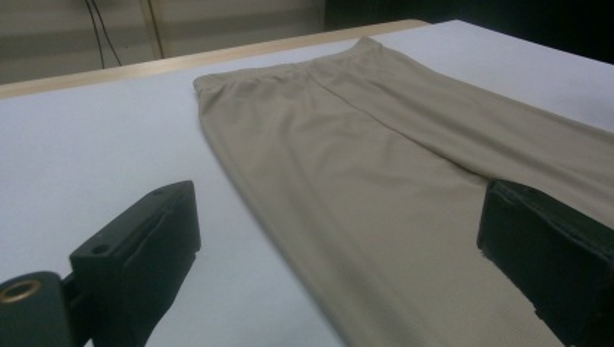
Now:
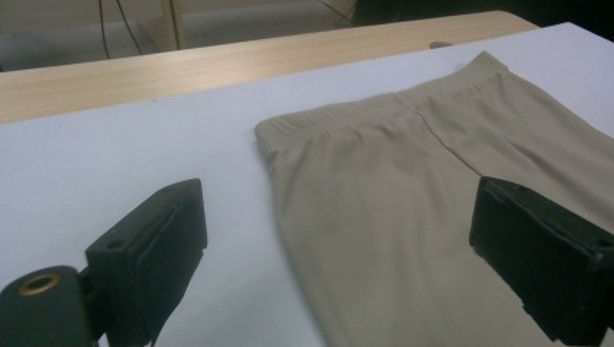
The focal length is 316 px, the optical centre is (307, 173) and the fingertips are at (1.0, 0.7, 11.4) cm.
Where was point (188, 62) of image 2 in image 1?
[158, 66]
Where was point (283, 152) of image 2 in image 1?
[206, 89]
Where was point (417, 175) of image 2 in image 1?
[296, 100]
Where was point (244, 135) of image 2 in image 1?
[185, 87]
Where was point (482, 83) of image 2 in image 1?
[361, 54]
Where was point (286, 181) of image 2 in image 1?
[206, 101]
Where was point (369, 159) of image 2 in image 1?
[263, 91]
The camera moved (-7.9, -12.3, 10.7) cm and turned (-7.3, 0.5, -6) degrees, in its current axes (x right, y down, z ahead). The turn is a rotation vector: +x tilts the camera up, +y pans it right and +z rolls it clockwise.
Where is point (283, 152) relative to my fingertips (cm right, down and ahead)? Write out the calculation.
In image 1: (206, 89)
Lens distortion: small
Without the rotation = (206, 89) rotated by (7.3, -0.5, 6) degrees = (210, 33)
Disparity in y = 33 - 152 = -119 px
Pixels from centre = 33 - 173 = -140 px
Depth = (focal length * move down - pixels from centre * move ahead) / disparity = (316 * (-12.3) - (-140) * 10.7) / (-119) = (-3886.8 - (-1498)) / (-119) = -2388.8 / (-119) = 20.1 cm
Right of the camera = (x - centre x) * depth / focal length = (283 - 307) * 20.1 / 316 = -1.5 cm
Down from the camera = (y - centre y) * depth / focal length = (152 - 173) * 20.1 / 316 = -1.3 cm
From the fingertips = (right, down, depth) - fingertips = (-1.5, -1.3, 20.1) - (1.0, 0.7, 11.4) = (-2.5, -2.0, 8.7) cm
Between the fingers? no
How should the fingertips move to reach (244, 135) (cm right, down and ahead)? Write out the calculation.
In image 1: (185, 87)
Lens distortion: small
Without the rotation = (185, 87) rotated by (7.3, -0.5, 6) degrees = (188, 28)
Disparity in y = 28 - 135 = -107 px
Pixels from centre = 28 - 173 = -145 px
Depth = (focal length * move down - pixels from centre * move ahead) / disparity = (316 * (-12.3) - (-145) * 10.7) / (-107) = (-3886.8 - (-1551.5)) / (-107) = -2335.3 / (-107) = 21.8 cm
Right of the camera = (x - centre x) * depth / focal length = (244 - 307) * 21.8 / 316 = -4.3 cm
Down from the camera = (y - centre y) * depth / focal length = (135 - 173) * 21.8 / 316 = -2.6 cm
From the fingertips = (right, down, depth) - fingertips = (-4.3, -2.6, 21.8) - (1.0, 0.7, 11.4) = (-5.3, -3.3, 10.4) cm
Between the fingers? no
